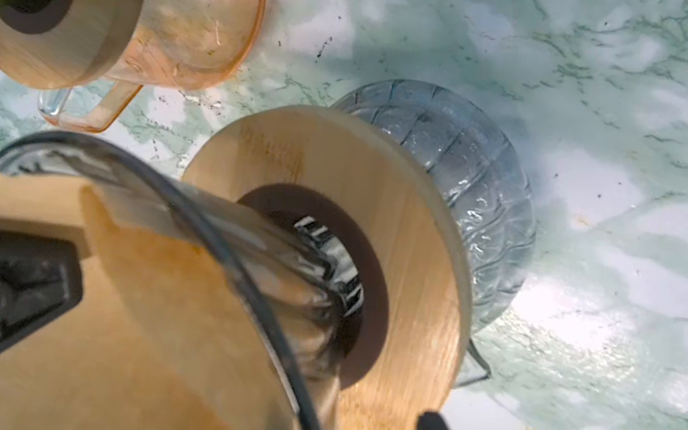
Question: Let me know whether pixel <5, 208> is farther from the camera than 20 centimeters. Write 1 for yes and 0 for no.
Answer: 0

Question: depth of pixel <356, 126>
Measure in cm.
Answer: roughly 14.6 centimeters

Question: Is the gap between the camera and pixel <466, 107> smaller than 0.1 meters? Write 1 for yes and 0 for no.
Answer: 0

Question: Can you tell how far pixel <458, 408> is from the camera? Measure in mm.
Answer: roughly 275 millimeters

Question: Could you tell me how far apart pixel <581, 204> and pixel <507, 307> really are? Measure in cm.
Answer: roughly 5.5 centimeters

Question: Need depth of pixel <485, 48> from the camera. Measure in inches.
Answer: roughly 8.7 inches

